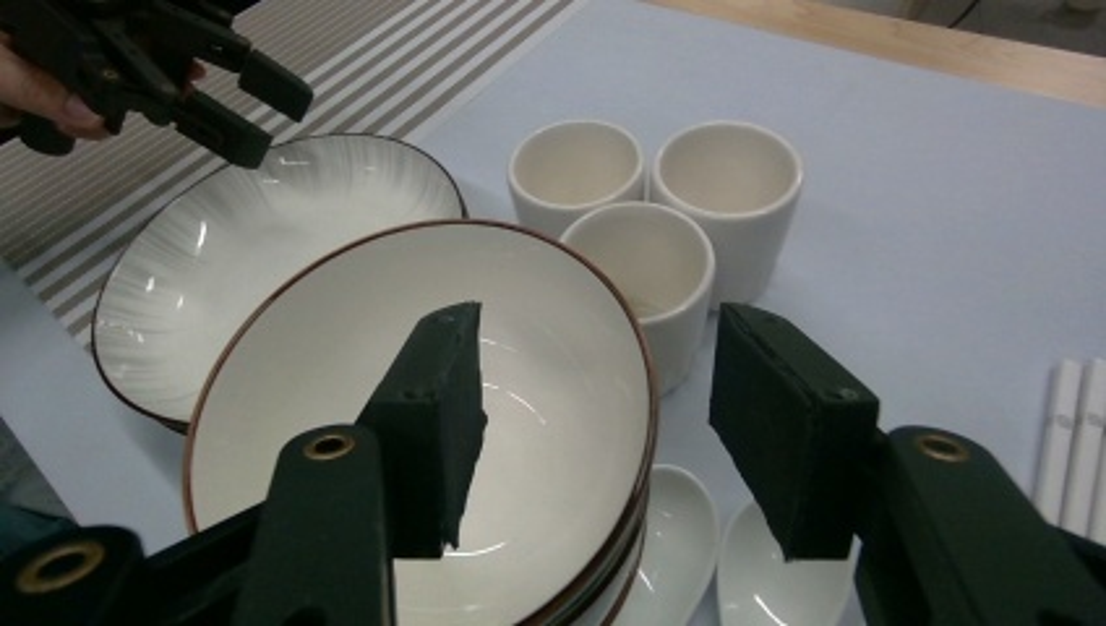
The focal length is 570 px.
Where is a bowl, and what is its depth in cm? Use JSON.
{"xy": [335, 189], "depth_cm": 33.5}
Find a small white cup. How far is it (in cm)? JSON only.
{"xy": [640, 241], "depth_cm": 24.7}
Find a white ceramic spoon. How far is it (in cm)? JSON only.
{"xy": [682, 515], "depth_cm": 21.5}
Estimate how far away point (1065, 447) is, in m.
0.220
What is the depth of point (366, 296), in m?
0.175
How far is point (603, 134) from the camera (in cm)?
27.2
